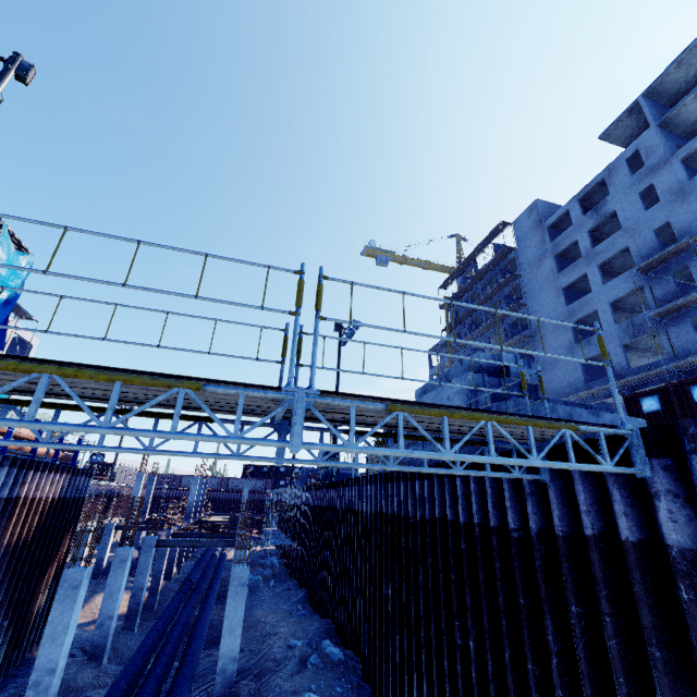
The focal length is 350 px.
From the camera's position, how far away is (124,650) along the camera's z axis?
1644 cm

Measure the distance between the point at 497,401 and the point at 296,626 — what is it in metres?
14.5

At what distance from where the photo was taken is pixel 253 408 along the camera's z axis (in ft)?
13.1

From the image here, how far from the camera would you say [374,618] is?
10820 mm

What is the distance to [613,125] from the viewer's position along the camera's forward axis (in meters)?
32.7

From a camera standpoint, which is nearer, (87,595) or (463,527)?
(463,527)

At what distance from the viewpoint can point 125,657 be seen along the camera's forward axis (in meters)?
16.2

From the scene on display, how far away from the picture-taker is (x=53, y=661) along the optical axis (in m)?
10.0

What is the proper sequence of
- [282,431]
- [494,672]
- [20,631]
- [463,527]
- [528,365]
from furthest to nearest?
1. [20,631]
2. [528,365]
3. [463,527]
4. [494,672]
5. [282,431]

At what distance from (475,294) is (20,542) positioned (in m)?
52.7

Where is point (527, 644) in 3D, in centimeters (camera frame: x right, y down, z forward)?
(269, 444, 523)

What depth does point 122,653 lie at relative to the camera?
16.2m

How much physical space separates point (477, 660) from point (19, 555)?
15.5 m

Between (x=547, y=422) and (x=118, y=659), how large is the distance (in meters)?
22.0

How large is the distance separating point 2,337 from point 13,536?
65.0ft

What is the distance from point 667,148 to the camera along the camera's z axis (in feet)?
90.6

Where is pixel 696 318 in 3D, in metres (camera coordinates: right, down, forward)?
(24.10, -2.07, 24.14)

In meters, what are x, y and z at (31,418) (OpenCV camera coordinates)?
(-2.37, 0.52, 2.60)

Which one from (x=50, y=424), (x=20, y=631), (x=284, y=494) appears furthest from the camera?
(x=284, y=494)

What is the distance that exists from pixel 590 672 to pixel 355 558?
1003 cm

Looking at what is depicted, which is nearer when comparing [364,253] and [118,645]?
[118,645]

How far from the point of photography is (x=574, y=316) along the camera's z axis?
110 ft
